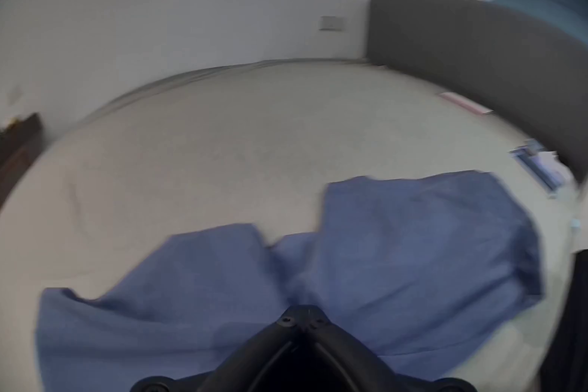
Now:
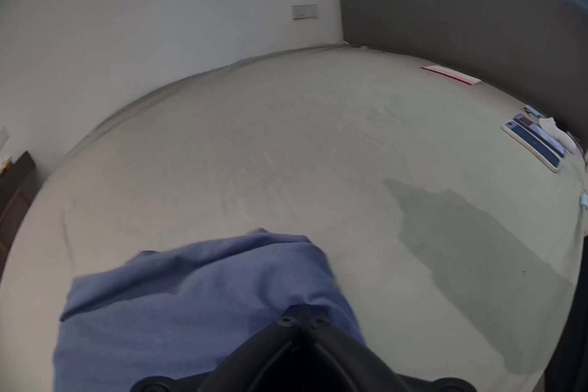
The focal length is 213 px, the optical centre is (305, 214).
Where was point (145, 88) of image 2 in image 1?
[166, 71]
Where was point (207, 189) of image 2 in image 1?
[246, 165]
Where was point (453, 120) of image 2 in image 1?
[465, 142]
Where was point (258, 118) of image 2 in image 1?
[291, 113]
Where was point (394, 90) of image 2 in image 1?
[413, 109]
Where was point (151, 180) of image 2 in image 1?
[180, 151]
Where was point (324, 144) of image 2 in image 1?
[357, 144]
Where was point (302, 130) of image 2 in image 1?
[335, 130]
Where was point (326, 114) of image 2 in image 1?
[356, 120]
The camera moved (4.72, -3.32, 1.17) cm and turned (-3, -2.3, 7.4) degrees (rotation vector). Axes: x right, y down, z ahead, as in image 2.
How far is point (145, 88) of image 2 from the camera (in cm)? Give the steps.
In image 1: (166, 71)
Lens distortion: too large to triangulate
Depth ~ 82.9 cm
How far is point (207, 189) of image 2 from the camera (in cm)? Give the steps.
In image 1: (246, 165)
Lens distortion: too large to triangulate
Depth ~ 23.7 cm
